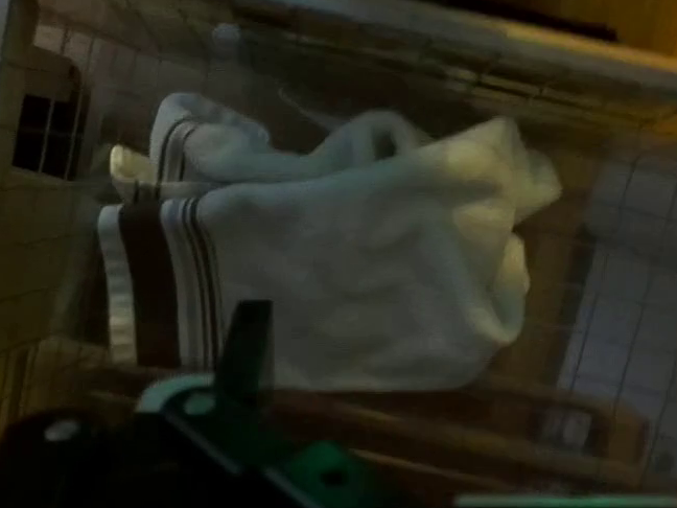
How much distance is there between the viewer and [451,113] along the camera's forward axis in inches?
21.26

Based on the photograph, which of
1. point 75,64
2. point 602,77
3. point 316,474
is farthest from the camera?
point 75,64

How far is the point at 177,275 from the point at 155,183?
0.212 ft

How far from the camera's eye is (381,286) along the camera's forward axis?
503mm

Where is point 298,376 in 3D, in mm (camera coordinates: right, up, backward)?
(-28, -84, -526)

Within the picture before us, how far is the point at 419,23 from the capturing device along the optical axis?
1.151 feet

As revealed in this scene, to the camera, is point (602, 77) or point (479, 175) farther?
point (479, 175)

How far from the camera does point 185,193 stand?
516 mm

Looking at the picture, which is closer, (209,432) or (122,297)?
(209,432)

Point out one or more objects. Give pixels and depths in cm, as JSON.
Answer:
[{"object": "white towel", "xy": [346, 278], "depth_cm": 50.4}]

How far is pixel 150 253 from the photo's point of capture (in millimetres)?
521

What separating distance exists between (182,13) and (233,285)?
0.181 m

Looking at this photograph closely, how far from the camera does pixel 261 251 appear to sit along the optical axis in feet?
1.667

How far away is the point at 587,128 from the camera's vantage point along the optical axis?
1.797 feet

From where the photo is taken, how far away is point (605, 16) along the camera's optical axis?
3.801 feet

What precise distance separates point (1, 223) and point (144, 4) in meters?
0.146

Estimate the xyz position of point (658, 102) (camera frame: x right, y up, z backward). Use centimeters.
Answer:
(16.4, 7.7, -39.5)

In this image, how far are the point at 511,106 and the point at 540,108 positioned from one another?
0.072ft
